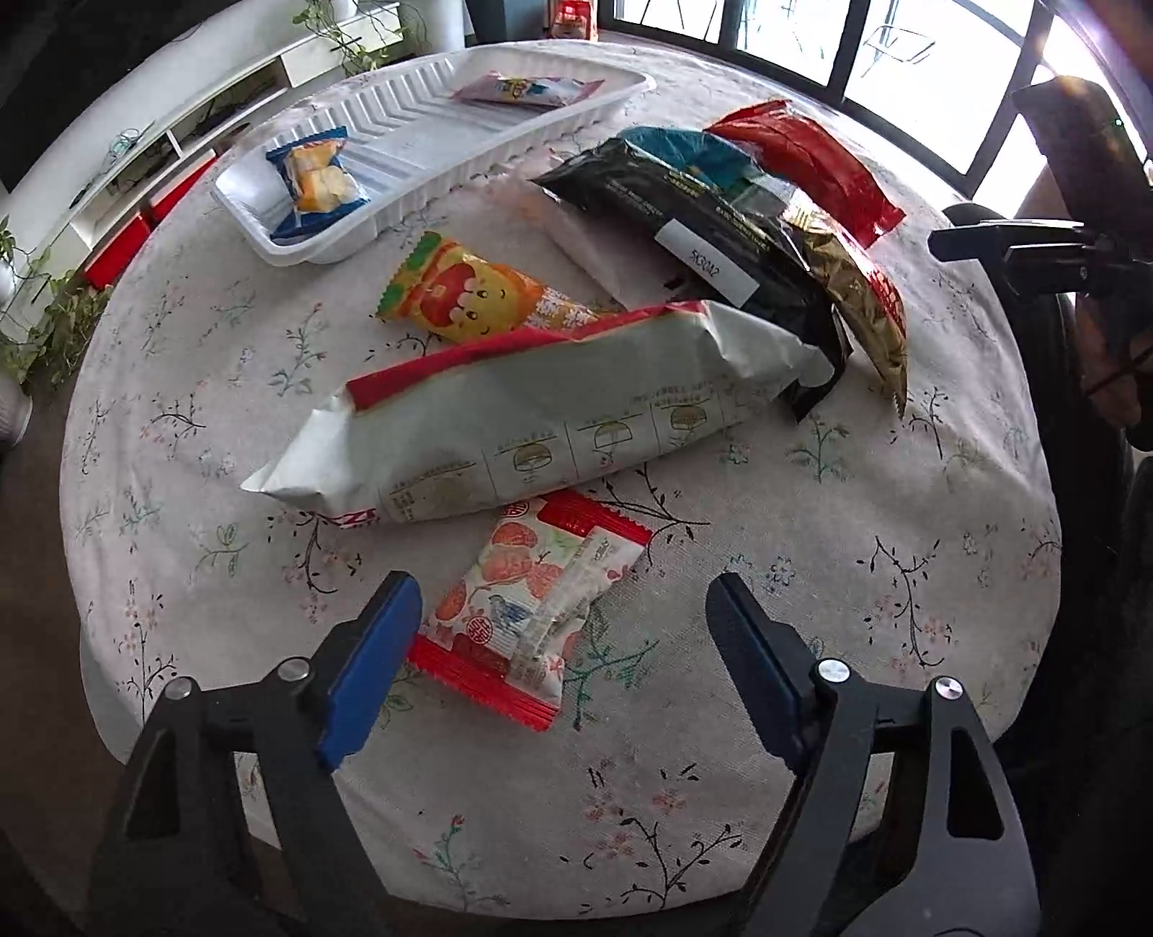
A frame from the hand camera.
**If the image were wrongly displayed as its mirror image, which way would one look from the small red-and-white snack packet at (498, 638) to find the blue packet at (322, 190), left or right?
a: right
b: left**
a

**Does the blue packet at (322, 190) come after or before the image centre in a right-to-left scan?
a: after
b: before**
a

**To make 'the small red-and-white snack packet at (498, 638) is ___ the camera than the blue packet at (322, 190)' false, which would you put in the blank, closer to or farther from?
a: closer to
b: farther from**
b

